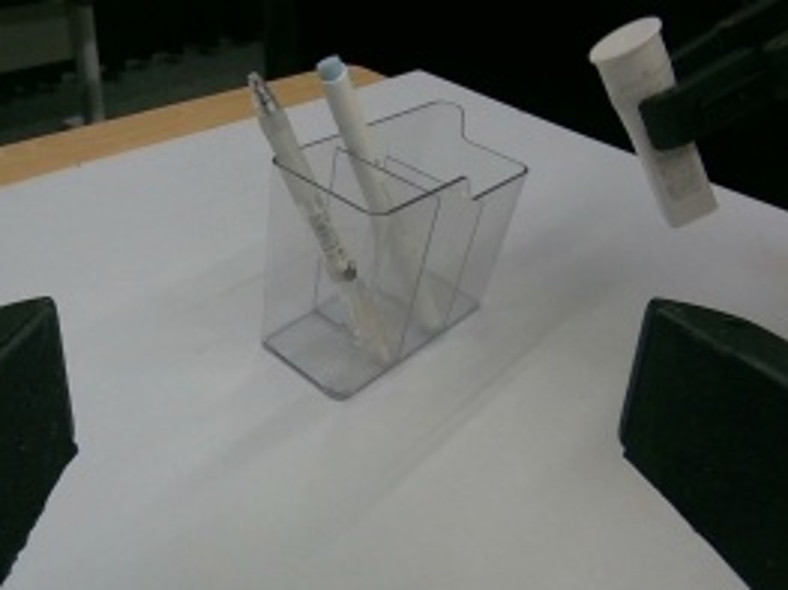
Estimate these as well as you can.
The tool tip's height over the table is 14.7 cm.
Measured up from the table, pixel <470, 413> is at 0.0 cm.
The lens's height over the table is 22.2 cm.
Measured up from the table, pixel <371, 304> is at 5.4 cm.
